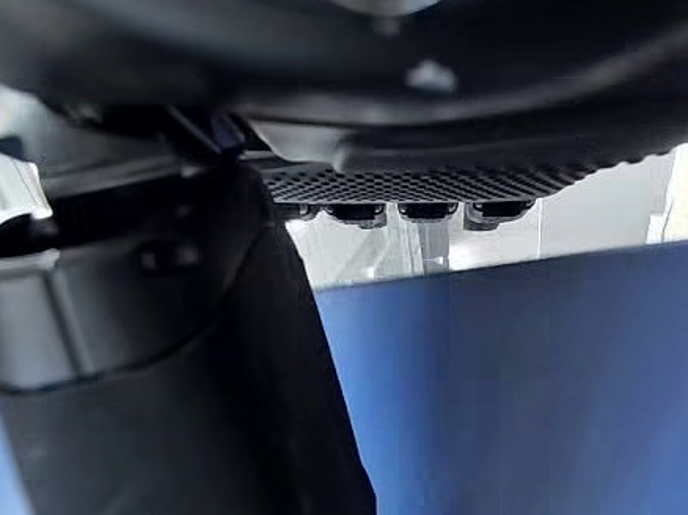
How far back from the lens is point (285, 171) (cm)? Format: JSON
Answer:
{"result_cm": 7.4}
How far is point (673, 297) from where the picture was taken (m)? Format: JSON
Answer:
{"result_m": 0.098}
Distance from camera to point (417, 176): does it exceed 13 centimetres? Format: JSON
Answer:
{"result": false}
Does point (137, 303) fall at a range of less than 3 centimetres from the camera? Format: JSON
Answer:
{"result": false}
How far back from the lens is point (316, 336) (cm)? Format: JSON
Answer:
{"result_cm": 7.0}
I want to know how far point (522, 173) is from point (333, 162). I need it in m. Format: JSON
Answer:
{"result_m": 0.027}
